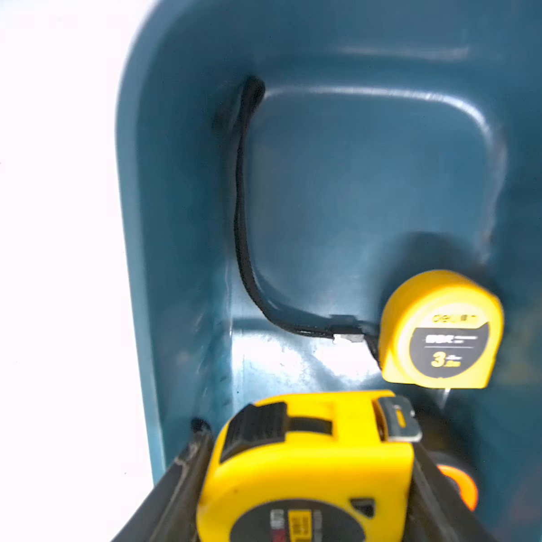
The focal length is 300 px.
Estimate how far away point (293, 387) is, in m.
0.175
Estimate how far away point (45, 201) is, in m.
0.142
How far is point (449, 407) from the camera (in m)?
0.180
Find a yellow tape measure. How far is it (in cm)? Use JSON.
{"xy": [441, 332], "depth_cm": 14.0}
